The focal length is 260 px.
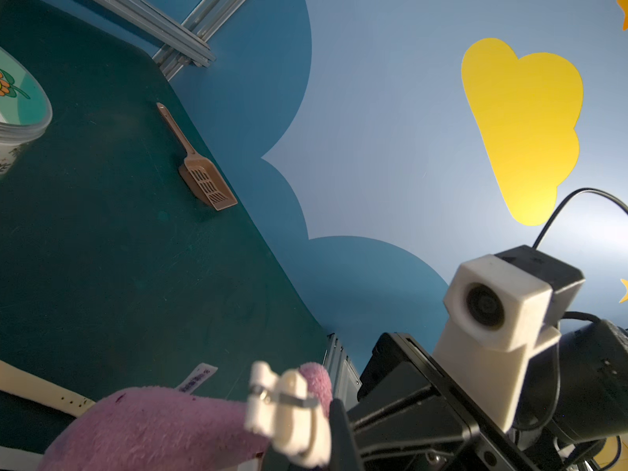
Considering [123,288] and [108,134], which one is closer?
[123,288]

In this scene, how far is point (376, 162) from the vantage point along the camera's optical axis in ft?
1.91

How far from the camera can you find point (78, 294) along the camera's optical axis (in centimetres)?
25.7

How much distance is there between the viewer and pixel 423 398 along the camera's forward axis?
0.14 m

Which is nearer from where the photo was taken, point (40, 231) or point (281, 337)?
point (40, 231)

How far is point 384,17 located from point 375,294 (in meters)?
0.54

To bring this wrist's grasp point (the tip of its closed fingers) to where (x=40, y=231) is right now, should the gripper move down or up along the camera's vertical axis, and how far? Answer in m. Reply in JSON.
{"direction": "up", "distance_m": 0.061}

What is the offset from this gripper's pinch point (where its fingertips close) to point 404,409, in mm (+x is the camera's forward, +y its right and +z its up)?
(41, 45, -29)

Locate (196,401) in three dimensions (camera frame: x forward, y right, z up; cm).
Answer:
(12.1, -5.6, -7.4)

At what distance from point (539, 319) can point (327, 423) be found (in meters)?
0.10

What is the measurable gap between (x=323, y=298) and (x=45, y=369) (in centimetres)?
53.7

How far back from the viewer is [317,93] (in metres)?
0.57

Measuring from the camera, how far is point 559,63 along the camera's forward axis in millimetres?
474

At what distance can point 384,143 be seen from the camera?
56.9 cm

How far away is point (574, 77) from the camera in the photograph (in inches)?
18.62

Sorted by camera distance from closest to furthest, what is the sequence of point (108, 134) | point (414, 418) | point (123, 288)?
1. point (414, 418)
2. point (123, 288)
3. point (108, 134)

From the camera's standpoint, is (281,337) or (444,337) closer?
(444,337)

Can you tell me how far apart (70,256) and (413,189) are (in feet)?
1.85

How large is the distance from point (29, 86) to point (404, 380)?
0.34 metres

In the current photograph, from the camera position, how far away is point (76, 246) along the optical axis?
0.28m

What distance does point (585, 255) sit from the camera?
0.53 m

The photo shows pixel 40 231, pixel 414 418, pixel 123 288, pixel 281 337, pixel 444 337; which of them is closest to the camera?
pixel 414 418

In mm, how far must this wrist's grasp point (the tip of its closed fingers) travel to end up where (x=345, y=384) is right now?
614

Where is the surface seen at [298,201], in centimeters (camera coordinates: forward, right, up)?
(63.9, -3.6, 7.2)

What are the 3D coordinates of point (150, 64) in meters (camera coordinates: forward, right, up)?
(0.551, -0.317, 0.309)

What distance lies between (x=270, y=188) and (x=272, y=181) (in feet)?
0.06

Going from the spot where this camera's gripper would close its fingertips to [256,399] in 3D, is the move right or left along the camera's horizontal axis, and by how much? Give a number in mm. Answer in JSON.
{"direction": "left", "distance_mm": 22}
